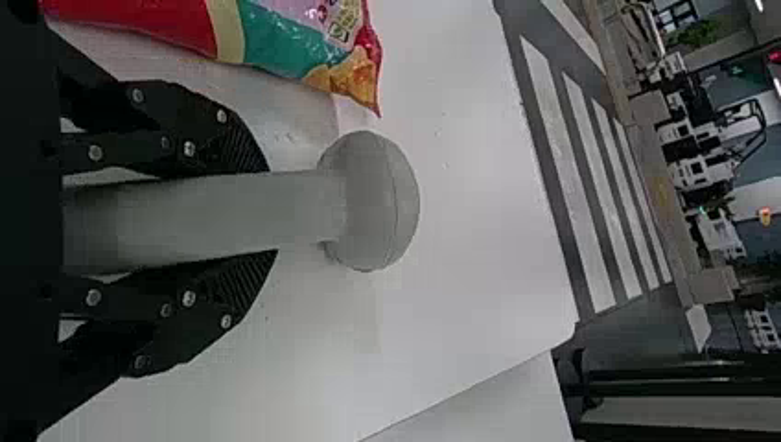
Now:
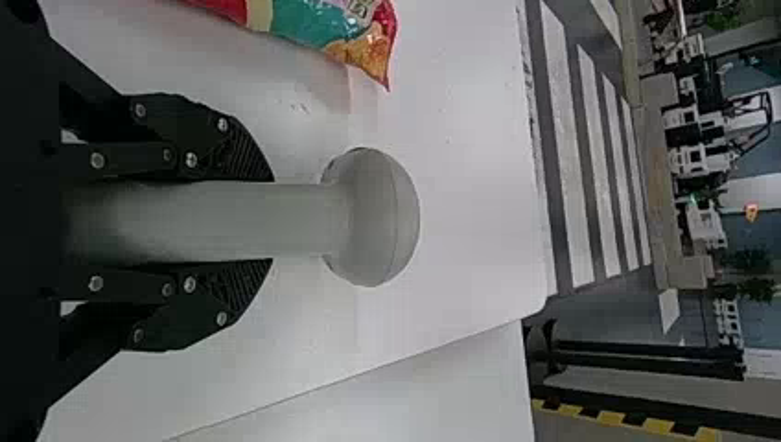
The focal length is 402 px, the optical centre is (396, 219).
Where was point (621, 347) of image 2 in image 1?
[657, 371]
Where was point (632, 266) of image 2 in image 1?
[653, 285]
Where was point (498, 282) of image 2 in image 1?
[521, 313]
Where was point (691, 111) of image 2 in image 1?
[684, 125]
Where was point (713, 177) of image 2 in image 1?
[718, 187]
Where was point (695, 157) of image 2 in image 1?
[696, 169]
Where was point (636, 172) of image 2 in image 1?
[640, 189]
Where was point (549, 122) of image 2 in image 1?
[546, 146]
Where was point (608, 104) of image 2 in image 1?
[601, 125]
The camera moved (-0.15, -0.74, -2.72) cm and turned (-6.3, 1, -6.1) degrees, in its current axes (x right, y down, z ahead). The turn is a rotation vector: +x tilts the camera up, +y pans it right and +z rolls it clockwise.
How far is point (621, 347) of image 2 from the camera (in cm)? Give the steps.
Same point in image 1: (657, 371)
Lens distortion: small
Without the rotation = (657, 371) rotated by (6.3, -1, 6.1) degrees = (623, 346)
Shift in x = 623 − 621 = 2 px, too small to triangulate
Depth ≈ 224.5 cm
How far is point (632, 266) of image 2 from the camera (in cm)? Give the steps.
Same point in image 1: (653, 285)
Lens distortion: small
Without the rotation = (653, 285) rotated by (6.3, -1, 6.1) degrees = (634, 266)
Shift in x = 634 − 632 = 2 px, too small to triangulate
Depth ≈ 445.7 cm
